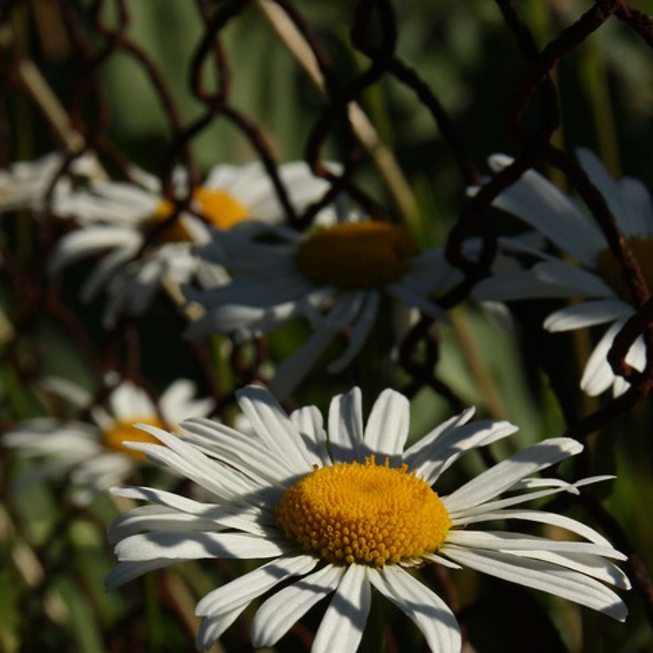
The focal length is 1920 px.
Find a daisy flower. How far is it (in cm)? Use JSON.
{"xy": [355, 524], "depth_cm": 20.0}
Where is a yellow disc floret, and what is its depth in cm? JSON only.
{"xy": [363, 514], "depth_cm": 20.0}
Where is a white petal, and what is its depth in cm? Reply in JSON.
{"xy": [541, 578], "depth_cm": 19.3}
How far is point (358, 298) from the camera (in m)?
0.25
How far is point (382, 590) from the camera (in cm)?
19.5
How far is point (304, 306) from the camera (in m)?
0.25
